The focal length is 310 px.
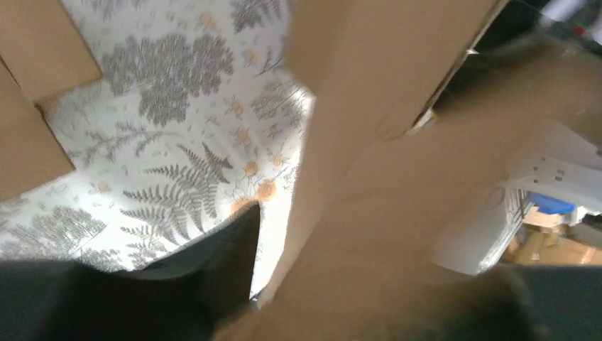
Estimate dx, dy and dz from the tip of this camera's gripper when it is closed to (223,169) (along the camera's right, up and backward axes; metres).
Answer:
(-0.093, 0.024, -0.217)

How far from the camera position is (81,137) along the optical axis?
28.1cm

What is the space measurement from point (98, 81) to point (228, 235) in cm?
26.6

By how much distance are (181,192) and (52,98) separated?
0.143 meters

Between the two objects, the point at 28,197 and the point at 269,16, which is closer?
the point at 28,197

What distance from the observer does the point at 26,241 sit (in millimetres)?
273

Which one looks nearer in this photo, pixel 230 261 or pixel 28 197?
pixel 230 261

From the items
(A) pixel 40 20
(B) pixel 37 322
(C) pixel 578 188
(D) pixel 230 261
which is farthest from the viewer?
(C) pixel 578 188

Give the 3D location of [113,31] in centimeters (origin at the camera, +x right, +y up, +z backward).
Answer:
(-17.5, 13.2, -28.0)

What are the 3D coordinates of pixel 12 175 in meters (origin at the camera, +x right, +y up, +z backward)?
(-0.233, -0.001, -0.243)

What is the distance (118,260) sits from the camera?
0.320 m

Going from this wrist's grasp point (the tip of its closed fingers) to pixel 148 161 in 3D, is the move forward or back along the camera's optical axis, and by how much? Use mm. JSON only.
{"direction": "forward", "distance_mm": 168}

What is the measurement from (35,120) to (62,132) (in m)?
0.021

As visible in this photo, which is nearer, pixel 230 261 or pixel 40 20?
pixel 230 261

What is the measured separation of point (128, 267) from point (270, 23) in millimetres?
320

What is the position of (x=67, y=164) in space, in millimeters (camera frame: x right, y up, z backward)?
(-194, 8, -249)

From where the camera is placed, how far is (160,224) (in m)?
0.337

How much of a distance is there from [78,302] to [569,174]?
0.553 meters

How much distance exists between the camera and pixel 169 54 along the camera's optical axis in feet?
1.014

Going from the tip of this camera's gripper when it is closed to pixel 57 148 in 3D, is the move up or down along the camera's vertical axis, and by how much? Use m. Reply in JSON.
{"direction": "up", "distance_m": 0.040}

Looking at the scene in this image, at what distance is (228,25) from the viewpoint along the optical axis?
1.106 ft

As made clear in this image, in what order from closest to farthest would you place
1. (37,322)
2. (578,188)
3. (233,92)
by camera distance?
1. (37,322)
2. (233,92)
3. (578,188)

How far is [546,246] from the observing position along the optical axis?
2.373 metres

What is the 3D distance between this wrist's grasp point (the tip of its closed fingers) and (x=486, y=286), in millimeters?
116

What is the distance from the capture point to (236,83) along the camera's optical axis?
35.6cm

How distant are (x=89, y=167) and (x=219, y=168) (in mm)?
128

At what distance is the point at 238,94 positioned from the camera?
35.9 cm
